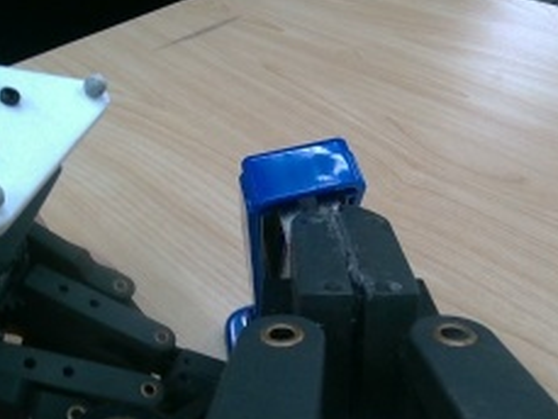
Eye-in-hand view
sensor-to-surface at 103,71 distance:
42.4 cm
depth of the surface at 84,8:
80.4 cm
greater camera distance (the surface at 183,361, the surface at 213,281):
the surface at 213,281
